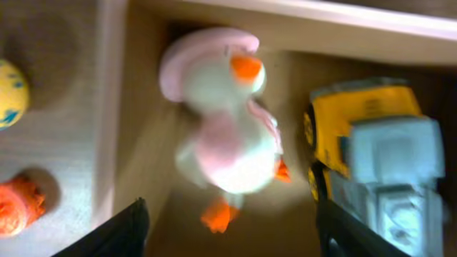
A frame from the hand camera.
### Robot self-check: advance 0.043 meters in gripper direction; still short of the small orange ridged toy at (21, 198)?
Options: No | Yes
Yes

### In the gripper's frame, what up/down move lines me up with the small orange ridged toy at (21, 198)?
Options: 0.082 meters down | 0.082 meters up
0.082 meters down

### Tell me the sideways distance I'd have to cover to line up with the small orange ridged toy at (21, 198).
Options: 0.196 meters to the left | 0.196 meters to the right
0.196 meters to the left

